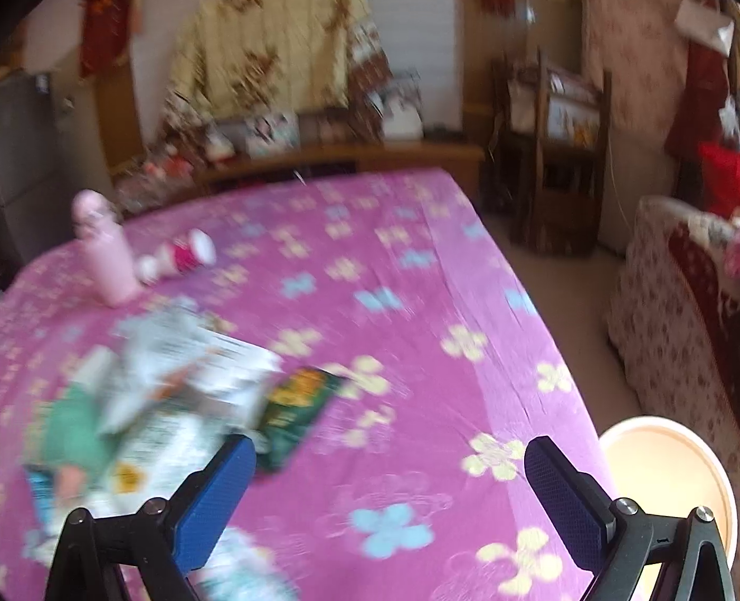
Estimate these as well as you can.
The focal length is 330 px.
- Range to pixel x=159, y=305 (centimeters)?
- about 35.1 cm
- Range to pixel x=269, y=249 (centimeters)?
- about 43.4 cm
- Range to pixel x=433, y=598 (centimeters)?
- about 11.1 cm
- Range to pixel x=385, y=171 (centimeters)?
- about 132.8 cm
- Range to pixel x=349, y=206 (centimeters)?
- about 54.8 cm
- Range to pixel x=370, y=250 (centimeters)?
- about 40.6 cm
